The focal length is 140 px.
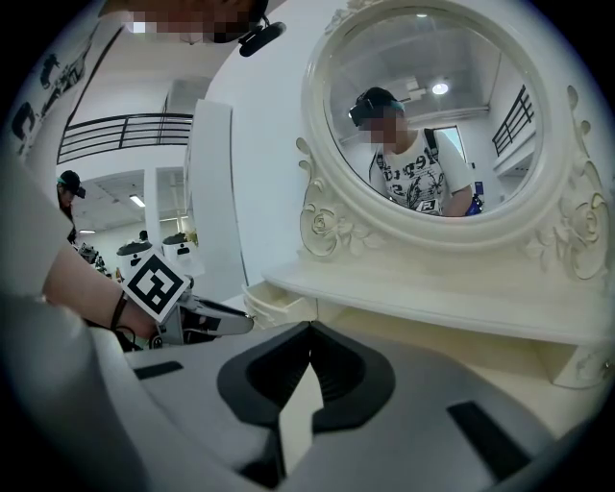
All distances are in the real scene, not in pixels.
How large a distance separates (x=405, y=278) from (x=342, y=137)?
31.6cm

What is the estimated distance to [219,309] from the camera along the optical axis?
8.39 inches

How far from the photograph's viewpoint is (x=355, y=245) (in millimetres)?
292

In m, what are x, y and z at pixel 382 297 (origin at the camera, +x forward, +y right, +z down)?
(0.179, 0.100, 0.066)

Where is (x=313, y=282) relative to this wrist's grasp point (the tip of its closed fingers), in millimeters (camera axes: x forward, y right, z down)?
(147, 15, 9)

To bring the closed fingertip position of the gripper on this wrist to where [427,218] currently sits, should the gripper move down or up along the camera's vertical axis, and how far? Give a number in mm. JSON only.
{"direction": "up", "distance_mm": 97}

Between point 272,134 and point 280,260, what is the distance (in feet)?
1.672

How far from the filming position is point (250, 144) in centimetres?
60.8

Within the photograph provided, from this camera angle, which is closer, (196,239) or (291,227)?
(291,227)

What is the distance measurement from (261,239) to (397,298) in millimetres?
618

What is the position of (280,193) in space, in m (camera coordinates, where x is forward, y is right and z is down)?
(0.511, -0.108, -0.202)

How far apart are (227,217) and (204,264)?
32.3 cm

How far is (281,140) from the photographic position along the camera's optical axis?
0.444 metres

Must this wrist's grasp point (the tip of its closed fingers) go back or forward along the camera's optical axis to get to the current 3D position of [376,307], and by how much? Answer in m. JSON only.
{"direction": "forward", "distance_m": 0.055}

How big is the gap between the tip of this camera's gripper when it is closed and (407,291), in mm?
166

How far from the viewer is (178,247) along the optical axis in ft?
5.208

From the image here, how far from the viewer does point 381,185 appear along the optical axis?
0.246m

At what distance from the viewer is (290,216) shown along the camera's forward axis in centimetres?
49.2

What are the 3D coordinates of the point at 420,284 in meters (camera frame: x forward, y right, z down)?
(0.192, 0.174, 0.057)

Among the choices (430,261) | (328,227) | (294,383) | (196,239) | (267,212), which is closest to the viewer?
(294,383)

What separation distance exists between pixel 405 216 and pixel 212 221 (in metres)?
0.943

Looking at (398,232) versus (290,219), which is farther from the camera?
(290,219)

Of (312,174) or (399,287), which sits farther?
(312,174)

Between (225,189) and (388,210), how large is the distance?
946mm

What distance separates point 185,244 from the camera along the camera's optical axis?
165.5 cm

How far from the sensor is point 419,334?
0.189m

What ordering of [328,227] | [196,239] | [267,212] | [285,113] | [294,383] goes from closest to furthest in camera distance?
1. [294,383]
2. [328,227]
3. [285,113]
4. [267,212]
5. [196,239]
